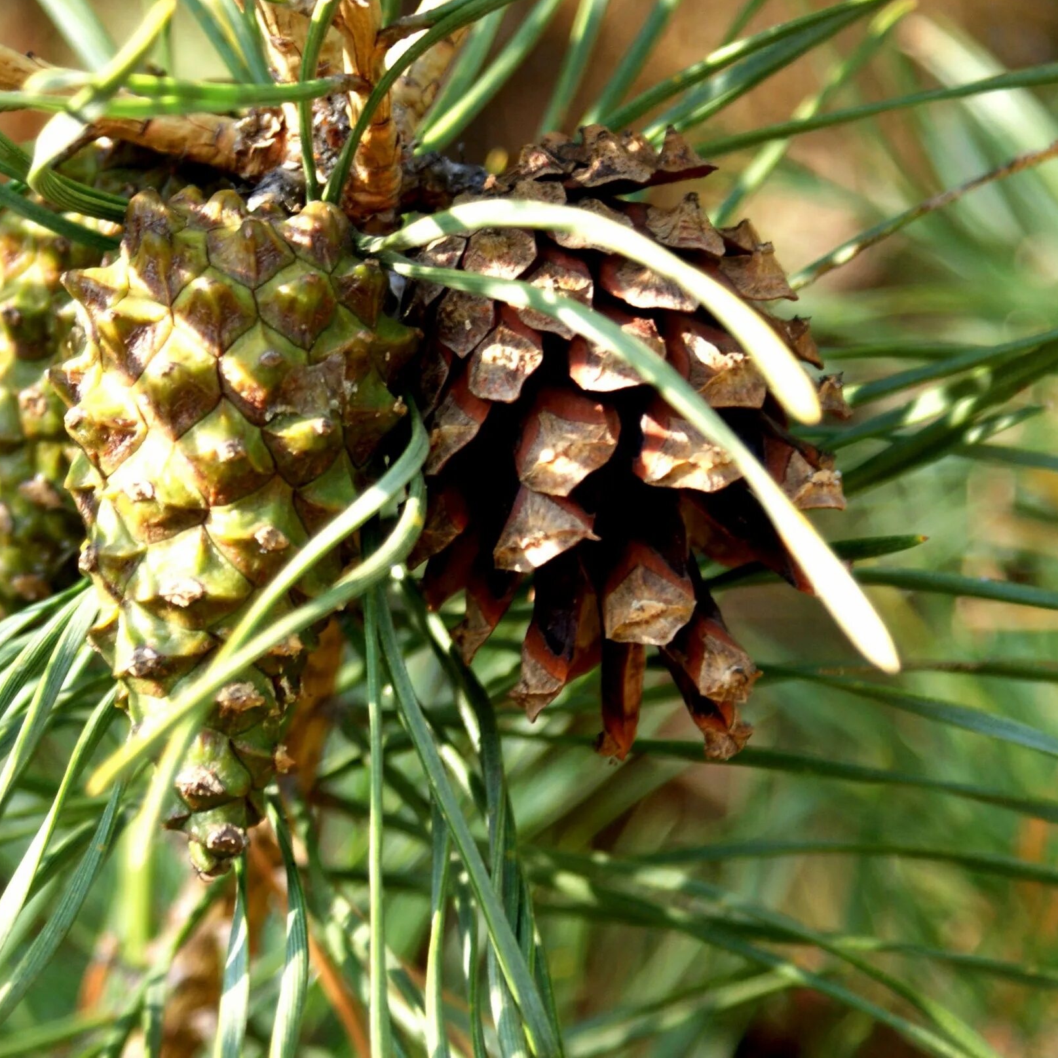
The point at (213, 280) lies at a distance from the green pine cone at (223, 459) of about 0.5 inches.
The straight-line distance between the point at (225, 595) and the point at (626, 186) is 1.7 inches.
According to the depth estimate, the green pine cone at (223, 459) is 4.8 inches from the camera.
